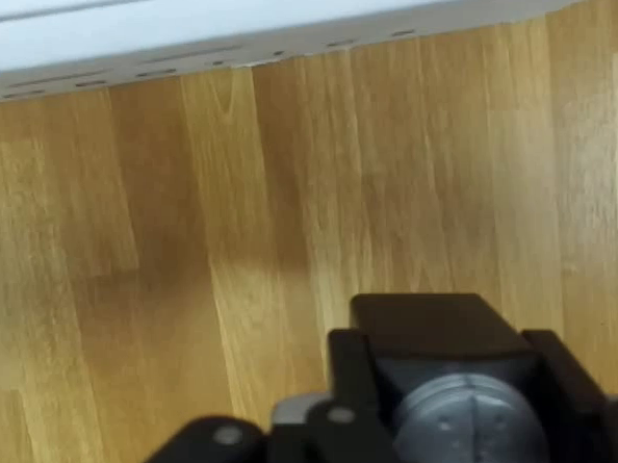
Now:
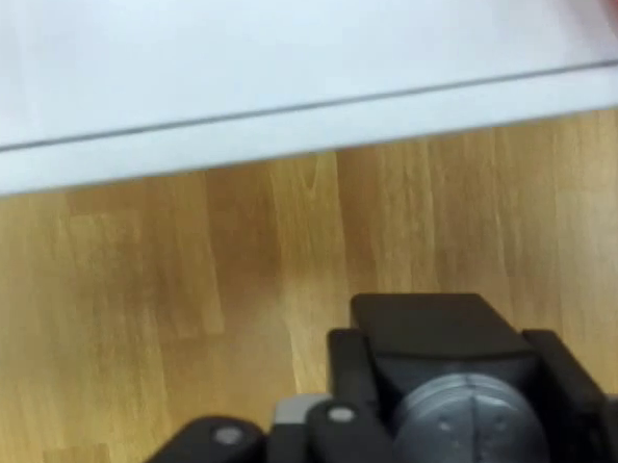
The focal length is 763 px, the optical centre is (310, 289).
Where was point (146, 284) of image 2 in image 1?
[51, 219]
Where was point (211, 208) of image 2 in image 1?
[120, 135]
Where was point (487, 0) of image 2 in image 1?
out of view
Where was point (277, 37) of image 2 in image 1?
out of view
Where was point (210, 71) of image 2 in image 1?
out of view
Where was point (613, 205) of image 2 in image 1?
[547, 124]
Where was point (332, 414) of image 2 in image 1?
on the gripper
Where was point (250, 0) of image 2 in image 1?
out of view
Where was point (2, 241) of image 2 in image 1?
out of view
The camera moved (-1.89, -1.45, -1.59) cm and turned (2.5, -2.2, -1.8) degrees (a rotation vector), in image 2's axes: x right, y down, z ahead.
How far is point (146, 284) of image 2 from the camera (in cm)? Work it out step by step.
In image 1: (51, 219)
Lens distortion: small
Corrected for the turn = (51, 219) rotated by (-2.5, 2.2, 1.8) degrees = (86, 246)
Parallax in x = 86 - 146 = -60 px
Pixels from centre = 86 - 310 = -224 px
Depth = (focal length × move right - pixels from centre × move ahead) / parallax = (763 × (-1.89) - (-224) × (-1.59)) / (-60) = (-1442.07 - 356.16) / (-60) = -1798.23 / (-60) = 30.0 cm
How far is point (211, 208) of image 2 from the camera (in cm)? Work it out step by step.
In image 1: (120, 135)
Lens distortion: small
Corrected for the turn = (120, 135) rotated by (-2.5, 2.2, 1.8) degrees = (157, 165)
Parallax in x = 157 - 211 = -54 px
Pixels from centre = 157 - 310 = -153 px
Depth = (focal length × move right - pixels from centre × move ahead) / parallax = (763 × (-1.89) - (-153) × (-1.59)) / (-54) = (-1442.07 - 243.27) / (-54) = -1685.34 / (-54) = 31.2 cm
